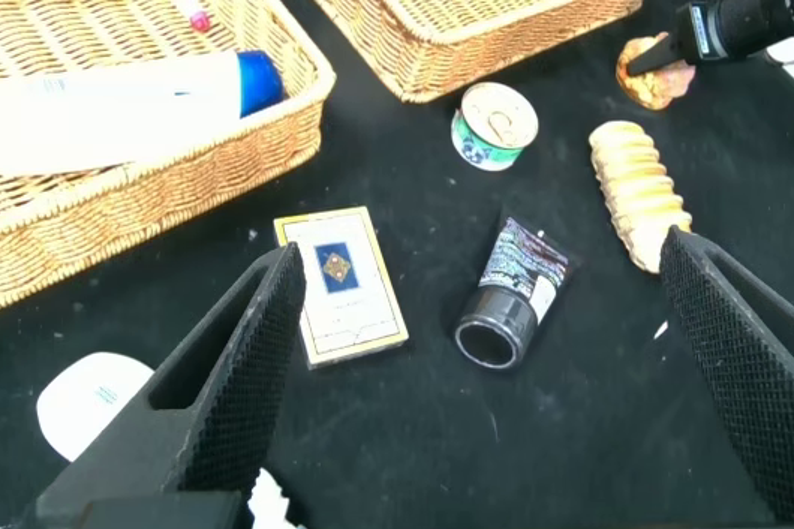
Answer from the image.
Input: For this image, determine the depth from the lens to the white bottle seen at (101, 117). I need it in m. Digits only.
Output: 0.272
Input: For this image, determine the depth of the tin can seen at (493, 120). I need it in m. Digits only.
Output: 0.376
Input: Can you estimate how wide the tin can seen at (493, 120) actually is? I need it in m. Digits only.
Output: 0.059
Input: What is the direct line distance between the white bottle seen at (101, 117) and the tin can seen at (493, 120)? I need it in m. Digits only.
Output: 0.257
